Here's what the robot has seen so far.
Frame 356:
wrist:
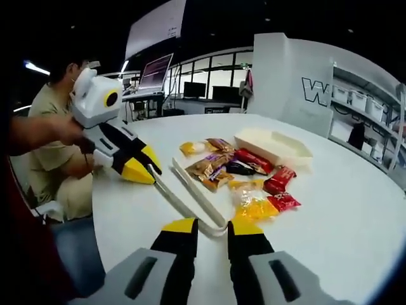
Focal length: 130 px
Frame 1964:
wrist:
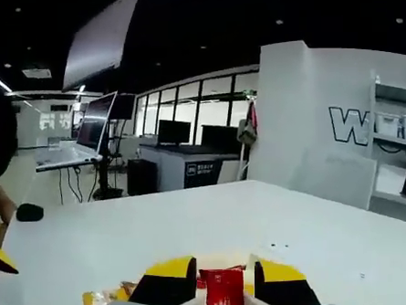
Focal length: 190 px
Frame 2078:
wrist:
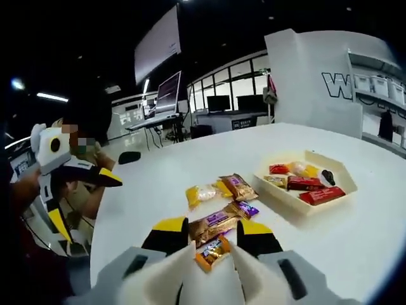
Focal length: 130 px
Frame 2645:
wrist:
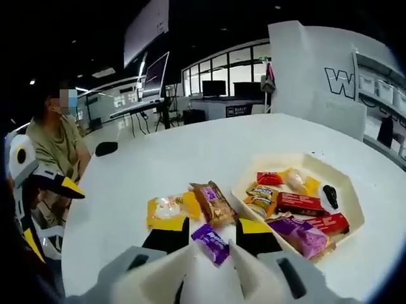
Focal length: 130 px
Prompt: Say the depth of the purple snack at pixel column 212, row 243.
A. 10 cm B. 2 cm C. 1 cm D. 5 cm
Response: A

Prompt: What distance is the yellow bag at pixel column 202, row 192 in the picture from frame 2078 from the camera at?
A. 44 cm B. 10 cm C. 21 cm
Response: C

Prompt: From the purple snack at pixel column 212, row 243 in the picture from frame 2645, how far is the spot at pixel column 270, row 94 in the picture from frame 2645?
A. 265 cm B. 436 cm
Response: A

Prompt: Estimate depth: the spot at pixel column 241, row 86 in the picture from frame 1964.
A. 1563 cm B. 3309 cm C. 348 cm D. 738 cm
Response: C

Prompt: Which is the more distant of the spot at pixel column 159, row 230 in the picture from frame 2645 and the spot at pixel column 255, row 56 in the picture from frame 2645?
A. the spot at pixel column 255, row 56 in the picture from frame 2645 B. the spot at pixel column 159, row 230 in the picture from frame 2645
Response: A

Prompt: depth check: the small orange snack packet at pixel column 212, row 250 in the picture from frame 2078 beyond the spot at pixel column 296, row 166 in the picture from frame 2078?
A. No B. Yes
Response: A

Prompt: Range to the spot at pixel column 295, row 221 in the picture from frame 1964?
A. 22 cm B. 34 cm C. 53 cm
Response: C

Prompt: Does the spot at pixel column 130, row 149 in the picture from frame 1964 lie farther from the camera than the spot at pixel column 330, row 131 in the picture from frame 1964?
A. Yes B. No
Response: A

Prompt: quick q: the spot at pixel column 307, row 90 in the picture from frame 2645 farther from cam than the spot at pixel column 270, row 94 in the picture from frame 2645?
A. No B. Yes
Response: A

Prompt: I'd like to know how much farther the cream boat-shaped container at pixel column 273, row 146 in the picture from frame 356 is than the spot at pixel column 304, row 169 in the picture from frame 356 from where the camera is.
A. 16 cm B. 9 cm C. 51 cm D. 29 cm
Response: B

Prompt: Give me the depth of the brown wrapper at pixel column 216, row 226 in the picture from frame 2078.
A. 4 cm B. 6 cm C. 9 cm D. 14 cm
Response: D

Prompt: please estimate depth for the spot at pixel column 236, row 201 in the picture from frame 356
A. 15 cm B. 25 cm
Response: A

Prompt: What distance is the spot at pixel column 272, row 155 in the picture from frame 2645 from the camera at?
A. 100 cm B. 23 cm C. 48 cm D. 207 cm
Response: B

